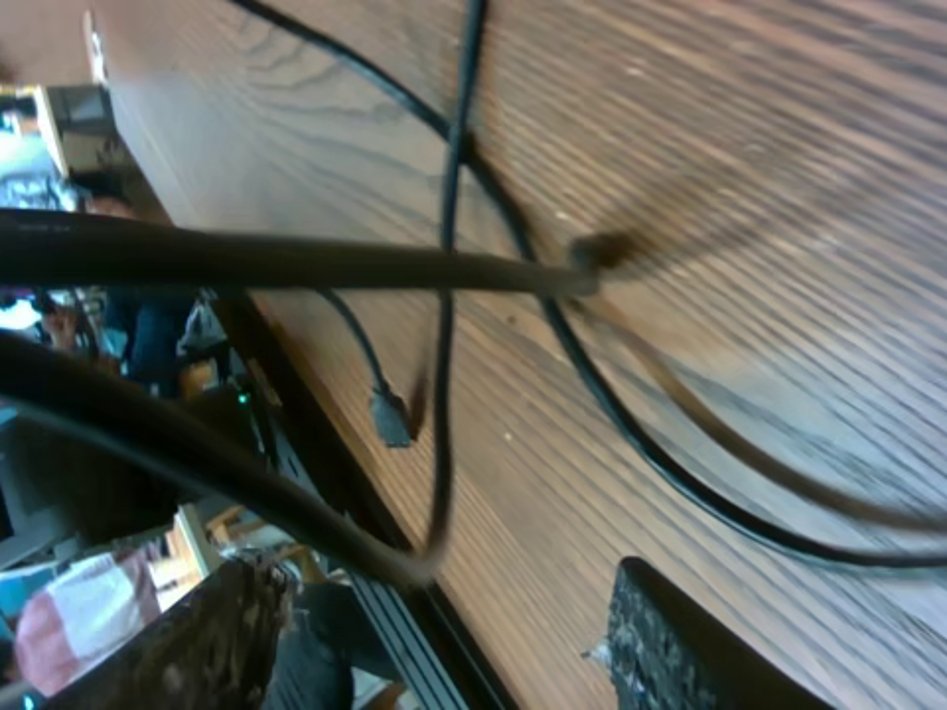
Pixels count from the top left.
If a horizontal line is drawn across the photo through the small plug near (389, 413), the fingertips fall below it.
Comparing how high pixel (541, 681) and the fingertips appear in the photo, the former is lower.
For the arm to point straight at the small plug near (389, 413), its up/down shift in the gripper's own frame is 68 millimetres down.
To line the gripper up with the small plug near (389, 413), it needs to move 28 millimetres to the left.
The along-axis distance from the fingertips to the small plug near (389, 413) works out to 169 millimetres.
